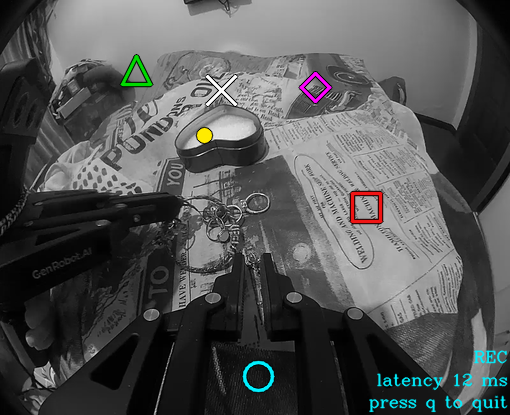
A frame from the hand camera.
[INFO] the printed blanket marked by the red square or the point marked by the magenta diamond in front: printed blanket marked by the red square
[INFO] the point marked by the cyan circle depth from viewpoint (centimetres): 7.8
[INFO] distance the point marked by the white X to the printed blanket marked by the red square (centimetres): 27.8
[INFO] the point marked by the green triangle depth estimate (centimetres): 109.3
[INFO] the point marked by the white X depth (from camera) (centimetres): 28.0
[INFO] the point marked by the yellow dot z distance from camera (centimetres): 21.7
